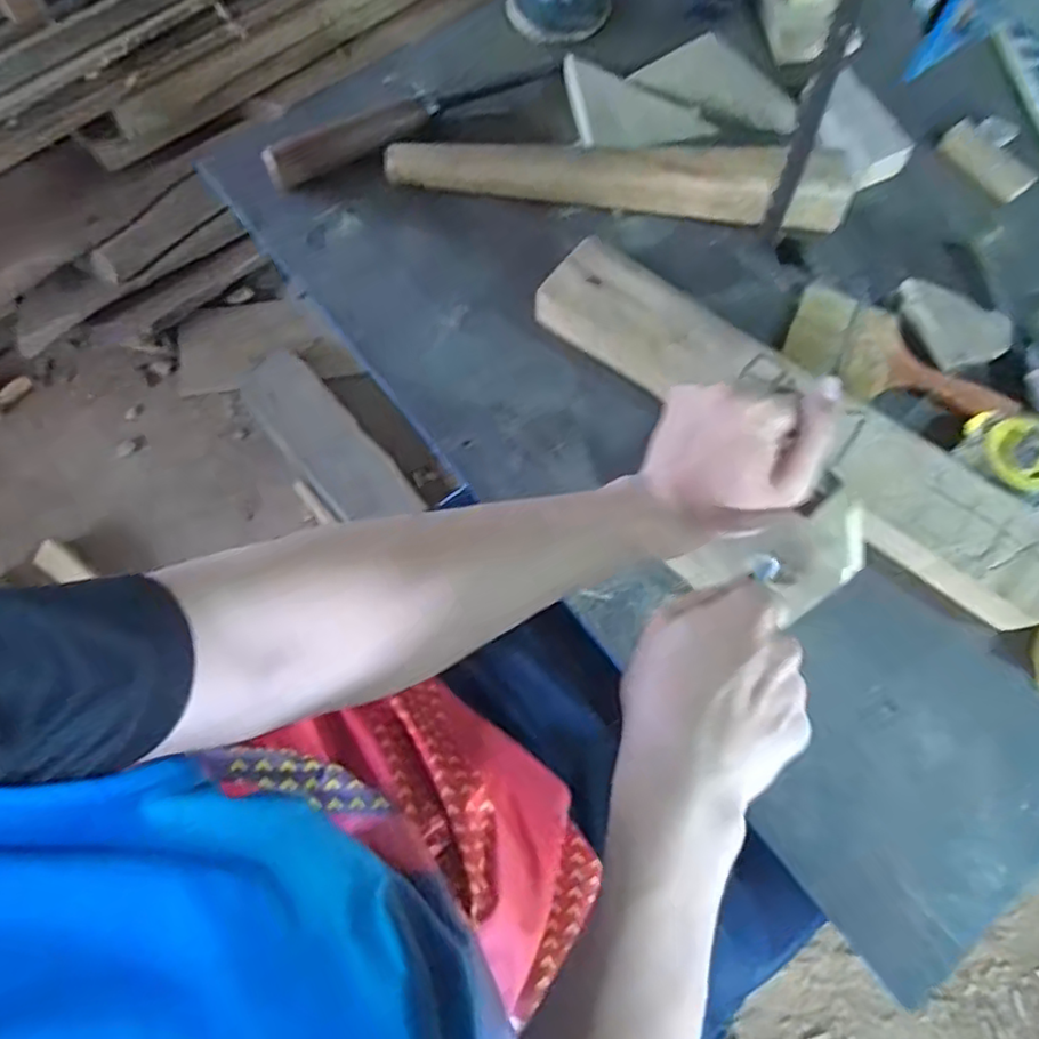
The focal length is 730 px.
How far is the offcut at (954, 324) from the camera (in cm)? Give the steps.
Edge pixels: (896, 290), (1012, 343)
Real size ≈ 9.7 cm
Size in the image = √((1012 − 896)² + (343 − 290)²) = 128 px
Depth = focal length × real size ÷ size in the image = 730 × 9.7 ÷ 128 = 55.3 cm
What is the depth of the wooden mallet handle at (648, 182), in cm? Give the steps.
Edge pixels: (384, 159), (854, 194)
Real size ≈ 37.3 cm
Size in the image = √((854 − 384)² + (194 − 159)²) = 471 px
Depth = focal length × real size ÷ size in the image = 730 × 37.3 ÷ 471 = 57.8 cm
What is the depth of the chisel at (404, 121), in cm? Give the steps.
Edge pixels: (270, 180), (562, 63)
Real size ≈ 26.2 cm
Size in the image = √((562 − 270)² + (180 − 63)²) = 315 px
Depth = focal length × real size ÷ size in the image = 730 × 26.2 ÷ 315 = 60.7 cm
